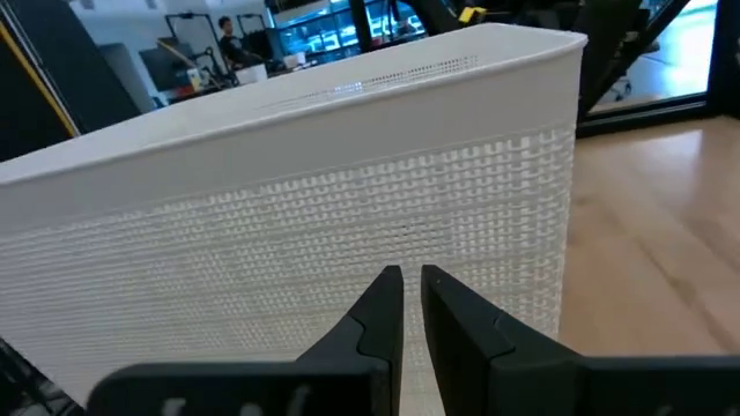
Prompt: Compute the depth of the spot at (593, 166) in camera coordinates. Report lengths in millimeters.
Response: 513

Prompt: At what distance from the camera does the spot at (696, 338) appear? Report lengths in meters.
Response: 0.253

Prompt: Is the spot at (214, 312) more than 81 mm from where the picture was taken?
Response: yes

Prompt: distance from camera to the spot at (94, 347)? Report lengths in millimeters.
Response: 234

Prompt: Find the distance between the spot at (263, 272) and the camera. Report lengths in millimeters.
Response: 183

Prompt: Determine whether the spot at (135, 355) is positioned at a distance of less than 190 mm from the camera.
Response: no

